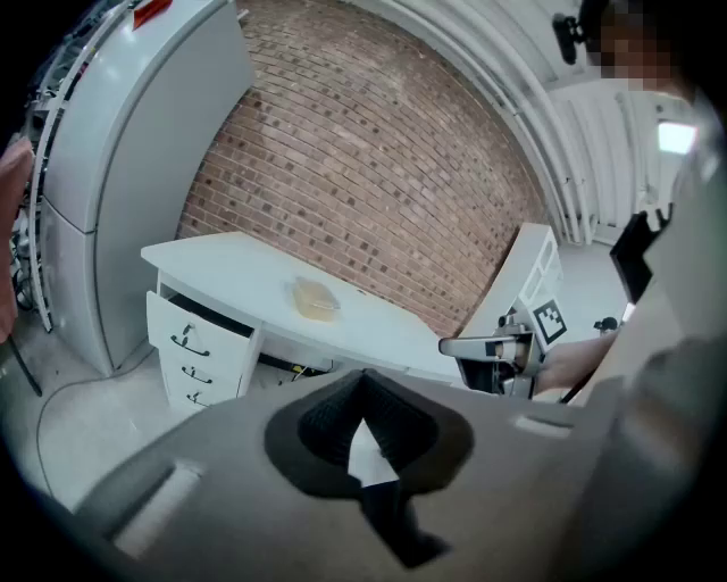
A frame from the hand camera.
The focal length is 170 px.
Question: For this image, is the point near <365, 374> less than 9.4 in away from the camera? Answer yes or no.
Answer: Yes

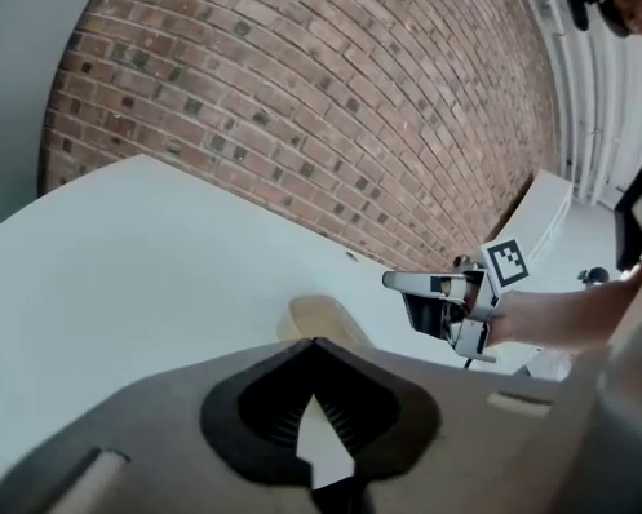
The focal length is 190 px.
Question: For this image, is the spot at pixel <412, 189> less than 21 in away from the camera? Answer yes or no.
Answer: No

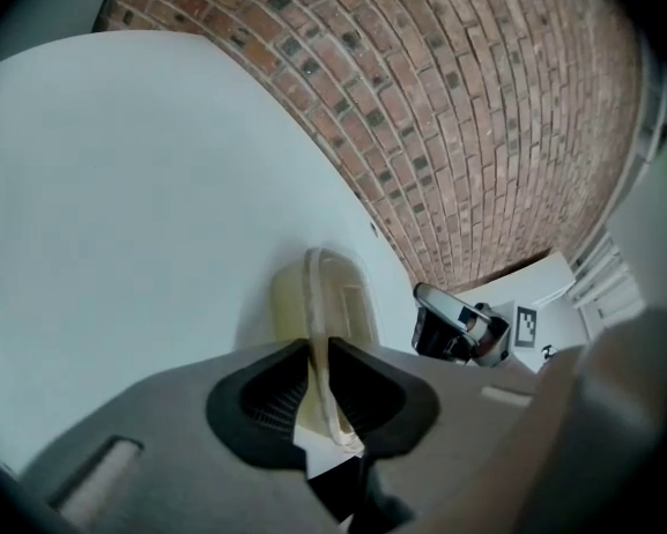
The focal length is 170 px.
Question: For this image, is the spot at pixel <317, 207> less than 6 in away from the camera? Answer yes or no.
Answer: No

